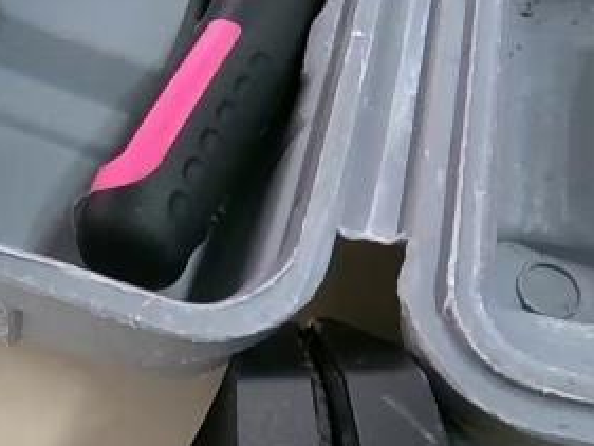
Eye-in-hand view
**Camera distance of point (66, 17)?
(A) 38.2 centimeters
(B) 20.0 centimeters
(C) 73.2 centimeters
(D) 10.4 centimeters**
D

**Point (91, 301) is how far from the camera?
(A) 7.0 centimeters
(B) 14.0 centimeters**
A

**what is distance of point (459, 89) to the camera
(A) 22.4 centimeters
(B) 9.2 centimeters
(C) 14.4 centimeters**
B

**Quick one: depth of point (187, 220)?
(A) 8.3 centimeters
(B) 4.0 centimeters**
A

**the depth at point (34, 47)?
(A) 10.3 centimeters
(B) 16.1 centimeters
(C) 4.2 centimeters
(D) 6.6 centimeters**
A

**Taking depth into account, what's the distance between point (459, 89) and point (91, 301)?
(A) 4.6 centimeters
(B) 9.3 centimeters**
A

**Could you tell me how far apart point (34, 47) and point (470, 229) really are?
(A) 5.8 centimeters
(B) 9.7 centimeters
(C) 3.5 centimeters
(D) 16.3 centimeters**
A

